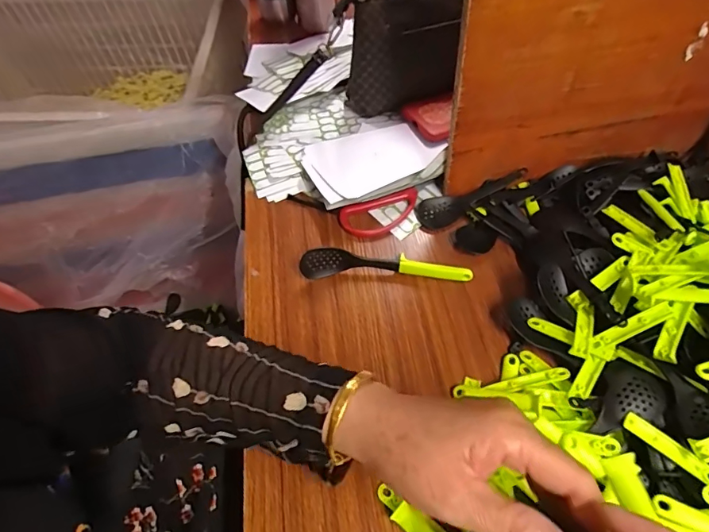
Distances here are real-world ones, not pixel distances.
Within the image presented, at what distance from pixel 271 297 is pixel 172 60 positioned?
142.0 centimetres

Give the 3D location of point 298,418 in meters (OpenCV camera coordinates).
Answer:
(-0.034, 0.097, 0.289)

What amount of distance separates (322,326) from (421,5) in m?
0.394

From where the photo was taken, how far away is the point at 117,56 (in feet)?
5.145

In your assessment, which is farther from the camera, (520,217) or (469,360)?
(520,217)

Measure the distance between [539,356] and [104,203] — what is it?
101.2 cm

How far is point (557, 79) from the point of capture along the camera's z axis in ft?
1.418

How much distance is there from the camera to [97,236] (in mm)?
1063

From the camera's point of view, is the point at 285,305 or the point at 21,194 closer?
the point at 285,305

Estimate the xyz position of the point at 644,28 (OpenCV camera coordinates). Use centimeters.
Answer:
(26.8, -22.0, 40.1)

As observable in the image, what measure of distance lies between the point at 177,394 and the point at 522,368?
29.3cm

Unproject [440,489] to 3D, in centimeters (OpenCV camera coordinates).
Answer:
(4.5, 11.6, 23.2)

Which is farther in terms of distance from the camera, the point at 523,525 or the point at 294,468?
the point at 294,468

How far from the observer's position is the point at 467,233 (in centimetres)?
49.4

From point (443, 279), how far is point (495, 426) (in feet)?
0.805

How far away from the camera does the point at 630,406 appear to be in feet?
1.134

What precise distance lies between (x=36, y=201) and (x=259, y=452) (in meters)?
0.959

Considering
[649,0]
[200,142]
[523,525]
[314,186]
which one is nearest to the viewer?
[523,525]

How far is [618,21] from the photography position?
0.390 metres

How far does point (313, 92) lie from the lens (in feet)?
2.083

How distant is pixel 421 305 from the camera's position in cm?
45.9

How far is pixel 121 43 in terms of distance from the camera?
1.523m

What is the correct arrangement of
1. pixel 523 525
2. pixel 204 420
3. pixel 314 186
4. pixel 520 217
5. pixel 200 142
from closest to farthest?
pixel 523 525, pixel 204 420, pixel 520 217, pixel 314 186, pixel 200 142
